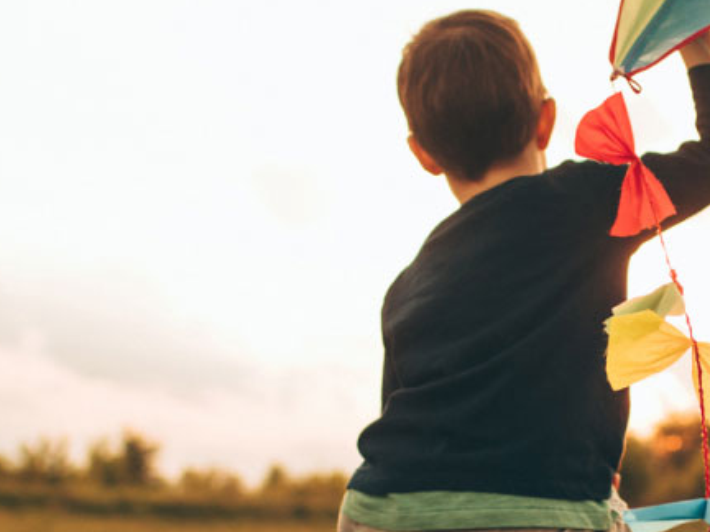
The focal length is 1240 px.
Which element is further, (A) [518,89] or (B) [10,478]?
(B) [10,478]

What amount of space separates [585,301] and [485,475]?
0.29 m

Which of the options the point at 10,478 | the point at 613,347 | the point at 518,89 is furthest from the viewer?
the point at 10,478

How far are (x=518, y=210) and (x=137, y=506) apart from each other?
13.5m

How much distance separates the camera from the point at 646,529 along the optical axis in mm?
1797

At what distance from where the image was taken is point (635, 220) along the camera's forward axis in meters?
1.67

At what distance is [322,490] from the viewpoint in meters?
16.4

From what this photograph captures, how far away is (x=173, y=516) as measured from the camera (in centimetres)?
1471

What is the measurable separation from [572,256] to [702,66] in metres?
0.35

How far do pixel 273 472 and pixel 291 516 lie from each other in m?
1.25

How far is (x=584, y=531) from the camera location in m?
1.70

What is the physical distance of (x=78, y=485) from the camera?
602 inches

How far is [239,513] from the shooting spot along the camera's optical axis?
15.0m

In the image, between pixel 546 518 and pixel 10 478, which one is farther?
pixel 10 478

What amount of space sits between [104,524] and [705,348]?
12541 mm

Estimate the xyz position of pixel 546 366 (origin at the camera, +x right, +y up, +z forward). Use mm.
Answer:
(271, -141, 1709)

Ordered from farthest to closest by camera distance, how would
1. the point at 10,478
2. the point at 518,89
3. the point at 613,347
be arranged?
the point at 10,478 > the point at 518,89 > the point at 613,347

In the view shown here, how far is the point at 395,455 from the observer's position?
1777 millimetres

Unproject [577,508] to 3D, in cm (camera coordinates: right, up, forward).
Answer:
(31, -34, 169)

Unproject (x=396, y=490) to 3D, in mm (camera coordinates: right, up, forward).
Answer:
(65, -317, 1763)

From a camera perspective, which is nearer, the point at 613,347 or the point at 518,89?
the point at 613,347

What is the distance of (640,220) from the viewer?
65.6 inches

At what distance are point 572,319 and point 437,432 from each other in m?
0.25
